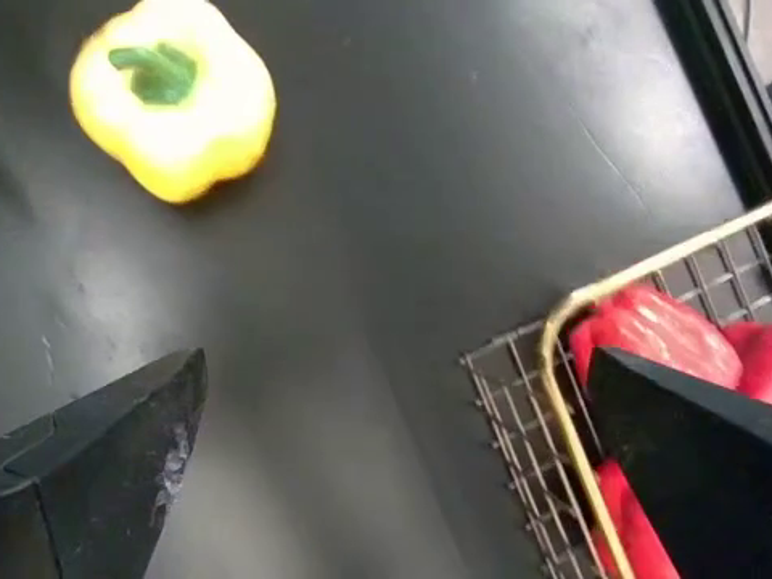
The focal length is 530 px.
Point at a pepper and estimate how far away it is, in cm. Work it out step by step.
Location: (176, 97)
Endpoints: (111, 153), (243, 40)
Size in the image = √((243 - 111)² + (153 - 40)²) = 174 px
Physical size ≈ 7.1 cm
Depth = focal length × physical size / size in the image = 530 × 7.1 / 174 = 21.6 cm
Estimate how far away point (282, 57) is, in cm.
28.8
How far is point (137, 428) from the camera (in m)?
0.078
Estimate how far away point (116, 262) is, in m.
0.258
